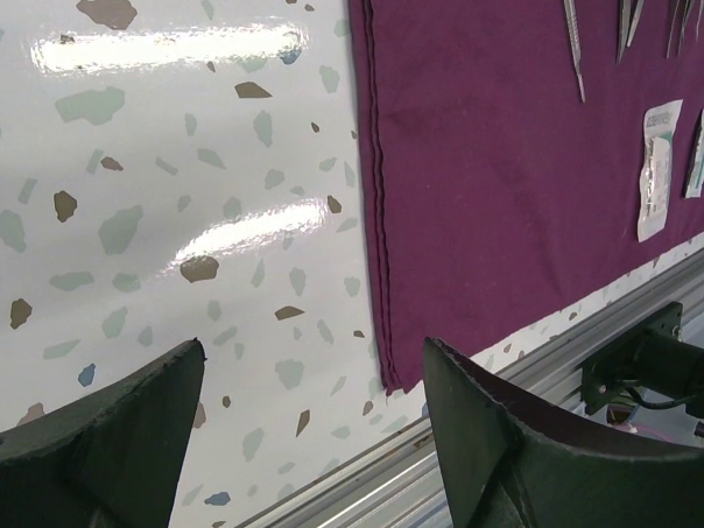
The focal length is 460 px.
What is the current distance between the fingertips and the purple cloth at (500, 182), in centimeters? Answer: 23.1 cm.
